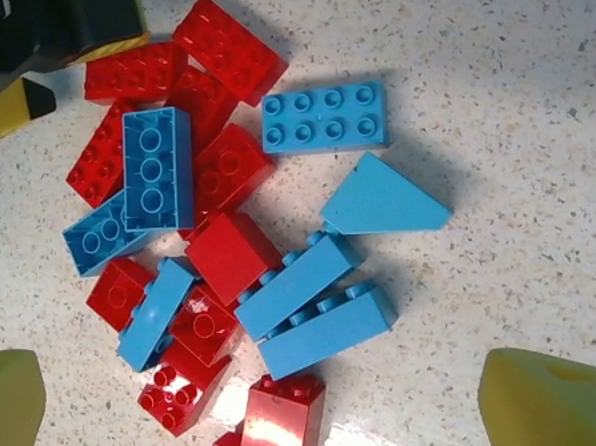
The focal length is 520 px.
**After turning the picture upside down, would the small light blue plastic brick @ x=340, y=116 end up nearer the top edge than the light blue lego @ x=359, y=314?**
no

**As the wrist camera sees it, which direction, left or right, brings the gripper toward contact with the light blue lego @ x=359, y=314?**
right

